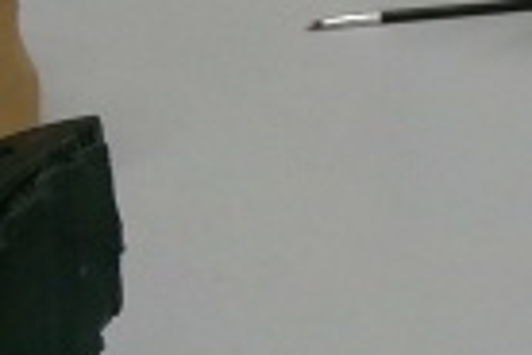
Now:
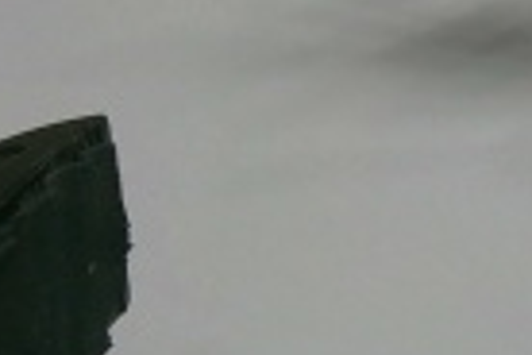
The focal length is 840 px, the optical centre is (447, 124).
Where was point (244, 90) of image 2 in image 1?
[400, 77]
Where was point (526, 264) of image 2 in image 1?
out of view
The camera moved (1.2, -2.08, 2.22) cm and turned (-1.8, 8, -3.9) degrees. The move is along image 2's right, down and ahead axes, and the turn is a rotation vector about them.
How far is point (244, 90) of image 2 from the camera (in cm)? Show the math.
In image 1: (400, 77)
Lens distortion: small
With the camera's turn undone = (400, 77) rotated by (1.8, -8, 3.9) degrees = (285, 42)
Parallax in y = 42 - 90 = -48 px
Pixels from centre = 42 - 124 = -82 px
Depth = (focal length × move down - pixels from centre × move ahead) / parallax = (840 × (-2.08) - (-82) × 2.22) / (-48) = (-1747.2 - (-182.04)) / (-48) = -1565.16 / (-48) = 32.6 cm
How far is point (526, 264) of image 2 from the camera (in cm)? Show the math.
In image 1: out of view, so can't triangulate
Estimated depth ≈ 28.2 cm
